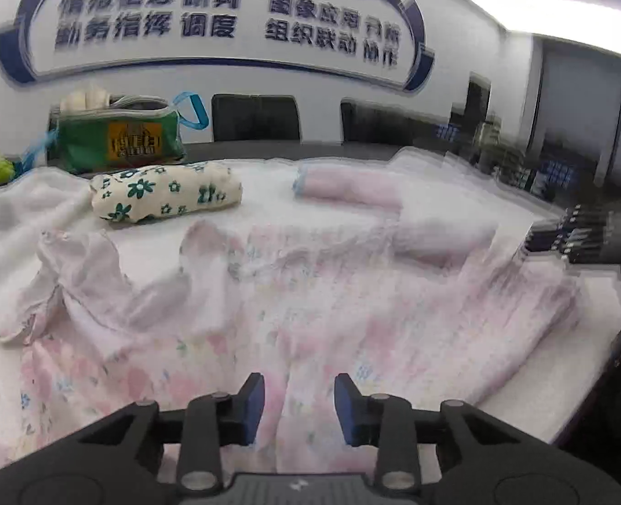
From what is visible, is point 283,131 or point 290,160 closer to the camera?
point 290,160

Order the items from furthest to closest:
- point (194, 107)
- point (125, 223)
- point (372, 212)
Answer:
point (194, 107)
point (372, 212)
point (125, 223)

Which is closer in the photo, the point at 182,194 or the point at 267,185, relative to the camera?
the point at 182,194

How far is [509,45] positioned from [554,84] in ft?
2.349

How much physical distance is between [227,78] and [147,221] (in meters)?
2.371

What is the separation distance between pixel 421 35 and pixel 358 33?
78.0 centimetres

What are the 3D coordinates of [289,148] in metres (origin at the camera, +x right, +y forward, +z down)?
(-0.062, 1.000, -0.318)

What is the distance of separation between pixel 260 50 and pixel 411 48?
154.5cm

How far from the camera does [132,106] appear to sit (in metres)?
0.589

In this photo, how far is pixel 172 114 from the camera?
632mm

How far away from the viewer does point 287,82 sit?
2.542 metres

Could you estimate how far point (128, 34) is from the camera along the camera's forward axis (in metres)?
1.794

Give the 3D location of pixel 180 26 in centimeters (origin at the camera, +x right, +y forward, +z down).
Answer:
(-90.9, 195.0, -169.5)

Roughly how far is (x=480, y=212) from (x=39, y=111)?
2.632m

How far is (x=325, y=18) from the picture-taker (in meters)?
2.403

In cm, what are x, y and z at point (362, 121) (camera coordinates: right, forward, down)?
(28.2, 175.7, -72.3)

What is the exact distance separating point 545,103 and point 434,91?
5.016 feet

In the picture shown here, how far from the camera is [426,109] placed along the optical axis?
128.44 inches

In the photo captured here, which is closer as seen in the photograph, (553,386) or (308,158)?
(553,386)

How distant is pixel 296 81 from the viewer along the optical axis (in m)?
2.570

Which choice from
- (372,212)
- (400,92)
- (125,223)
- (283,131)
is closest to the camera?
(125,223)

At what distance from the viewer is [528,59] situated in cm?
305.5

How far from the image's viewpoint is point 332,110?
2818 mm
